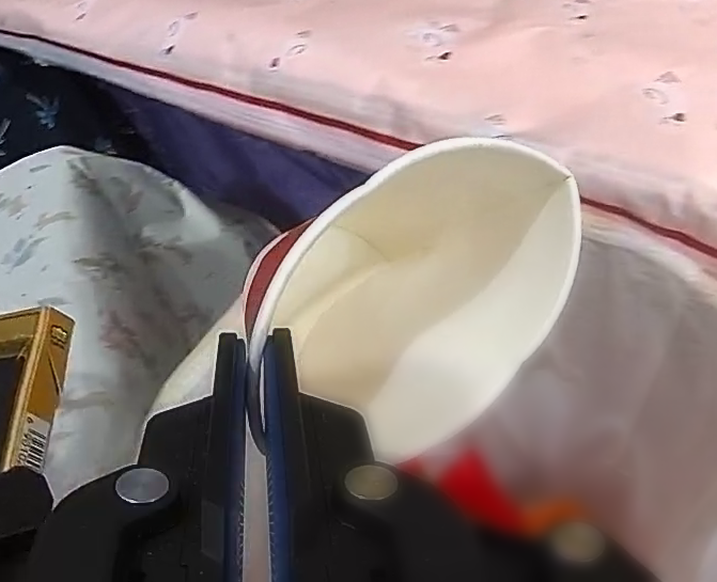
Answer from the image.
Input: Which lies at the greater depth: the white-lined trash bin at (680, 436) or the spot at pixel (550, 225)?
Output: The white-lined trash bin at (680, 436).
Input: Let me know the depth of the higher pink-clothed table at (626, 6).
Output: Around 12.6 in.
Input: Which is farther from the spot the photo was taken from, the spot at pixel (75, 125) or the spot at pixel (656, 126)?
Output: The spot at pixel (75, 125).
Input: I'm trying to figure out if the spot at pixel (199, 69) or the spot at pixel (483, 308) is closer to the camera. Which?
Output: The spot at pixel (483, 308).
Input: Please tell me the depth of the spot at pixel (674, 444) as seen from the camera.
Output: Around 10.9 in.
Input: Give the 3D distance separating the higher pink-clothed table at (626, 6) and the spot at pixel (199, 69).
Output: Around 10.3 in.
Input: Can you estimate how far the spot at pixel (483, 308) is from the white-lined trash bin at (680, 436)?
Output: Around 6.8 in.
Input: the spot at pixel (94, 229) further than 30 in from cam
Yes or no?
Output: No.
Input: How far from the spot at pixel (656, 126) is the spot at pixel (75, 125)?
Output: Around 29.2 in.
